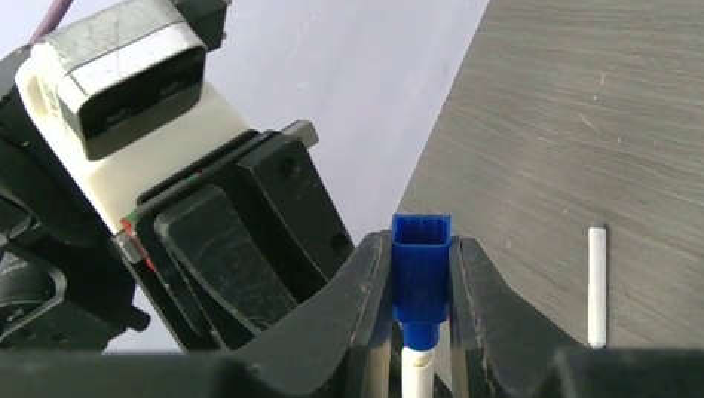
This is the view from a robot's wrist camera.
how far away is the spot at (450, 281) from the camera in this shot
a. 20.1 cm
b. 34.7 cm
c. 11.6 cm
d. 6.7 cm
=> c. 11.6 cm
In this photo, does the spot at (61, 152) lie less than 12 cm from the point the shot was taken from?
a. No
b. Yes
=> a. No
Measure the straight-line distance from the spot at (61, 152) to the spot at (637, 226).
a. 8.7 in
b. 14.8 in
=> b. 14.8 in
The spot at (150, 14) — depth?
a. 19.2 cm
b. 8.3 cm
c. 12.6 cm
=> a. 19.2 cm
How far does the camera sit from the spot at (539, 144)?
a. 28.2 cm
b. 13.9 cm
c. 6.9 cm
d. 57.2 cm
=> d. 57.2 cm
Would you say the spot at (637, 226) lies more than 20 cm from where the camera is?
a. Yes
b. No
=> a. Yes
